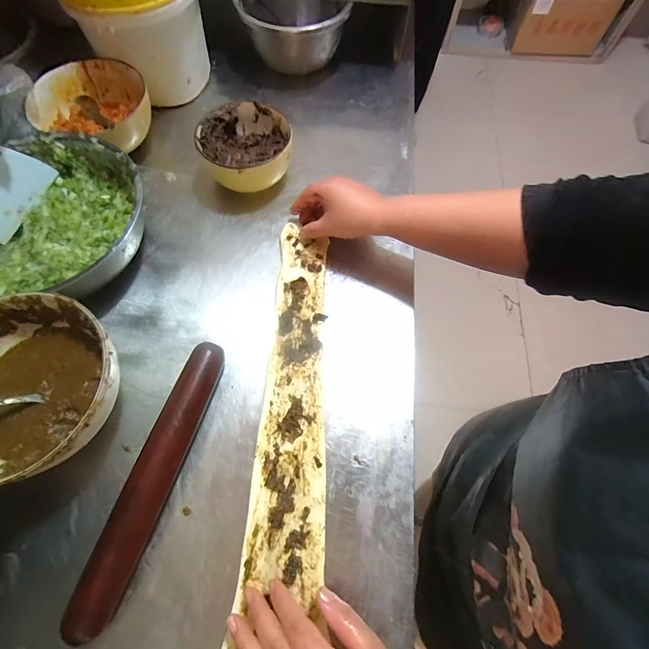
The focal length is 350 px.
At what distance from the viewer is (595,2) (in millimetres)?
1863

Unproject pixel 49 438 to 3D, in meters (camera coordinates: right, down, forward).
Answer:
(-0.272, 0.113, 0.350)

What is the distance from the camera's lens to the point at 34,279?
0.41 metres

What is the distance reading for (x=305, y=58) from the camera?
600mm

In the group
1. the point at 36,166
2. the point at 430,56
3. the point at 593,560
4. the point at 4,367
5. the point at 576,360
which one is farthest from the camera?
the point at 576,360

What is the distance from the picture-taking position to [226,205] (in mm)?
510

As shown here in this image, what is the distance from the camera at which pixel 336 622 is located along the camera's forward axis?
284 mm

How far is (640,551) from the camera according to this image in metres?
0.16

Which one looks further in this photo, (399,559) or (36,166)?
(36,166)

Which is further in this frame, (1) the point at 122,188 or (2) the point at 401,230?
(1) the point at 122,188

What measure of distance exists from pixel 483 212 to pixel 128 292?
0.43 m

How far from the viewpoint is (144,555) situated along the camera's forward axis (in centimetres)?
32.9

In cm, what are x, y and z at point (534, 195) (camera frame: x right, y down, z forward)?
(19.1, -11.7, 32.2)

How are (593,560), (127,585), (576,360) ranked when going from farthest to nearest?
(576,360), (127,585), (593,560)

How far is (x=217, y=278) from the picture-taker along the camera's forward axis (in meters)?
0.46

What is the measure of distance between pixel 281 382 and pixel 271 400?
0.079 feet

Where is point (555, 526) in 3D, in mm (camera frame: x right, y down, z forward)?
(126, 110, 192)

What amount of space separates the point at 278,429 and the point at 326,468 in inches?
2.57

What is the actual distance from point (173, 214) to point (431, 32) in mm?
587

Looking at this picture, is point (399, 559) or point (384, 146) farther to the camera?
point (384, 146)

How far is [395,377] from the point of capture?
16.37 inches

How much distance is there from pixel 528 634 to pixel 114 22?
0.74m

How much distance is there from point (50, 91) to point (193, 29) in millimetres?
230
